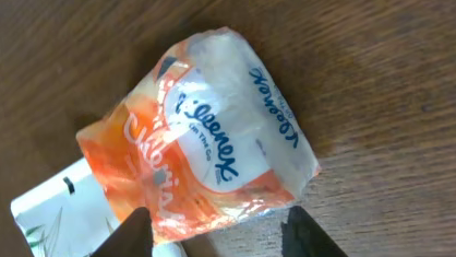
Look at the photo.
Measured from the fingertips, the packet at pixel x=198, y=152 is 2 centimetres away.
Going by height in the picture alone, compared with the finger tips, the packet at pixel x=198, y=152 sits higher.
